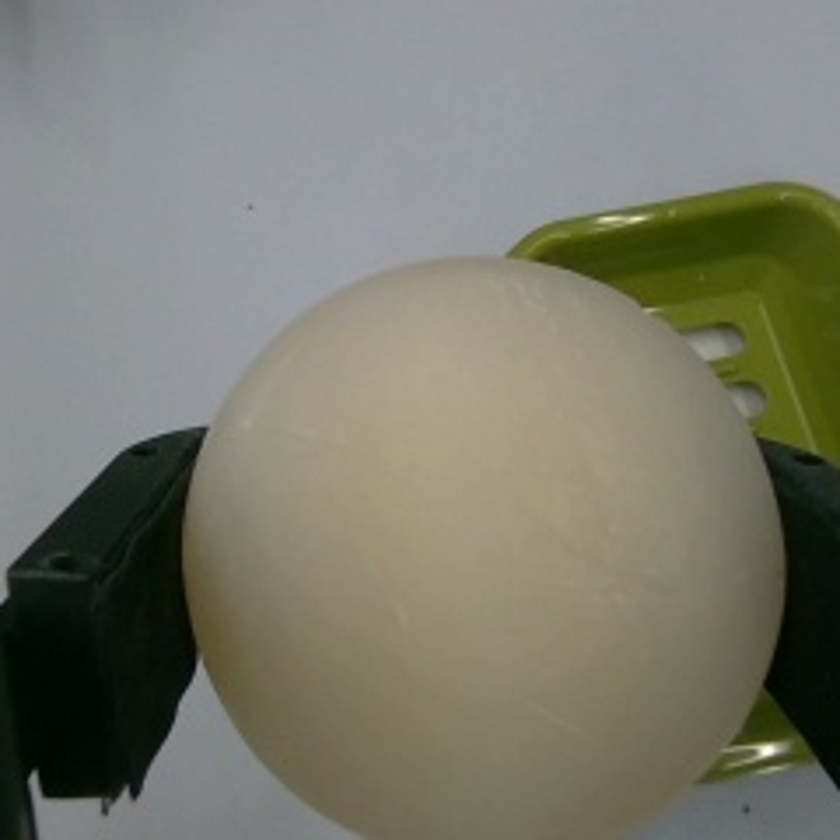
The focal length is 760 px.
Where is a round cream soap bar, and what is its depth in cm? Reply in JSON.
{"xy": [484, 558], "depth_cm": 7.0}
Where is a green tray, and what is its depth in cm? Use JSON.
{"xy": [750, 264], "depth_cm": 20.2}
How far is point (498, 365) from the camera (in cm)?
7.3
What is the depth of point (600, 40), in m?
0.254
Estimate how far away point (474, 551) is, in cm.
7.0
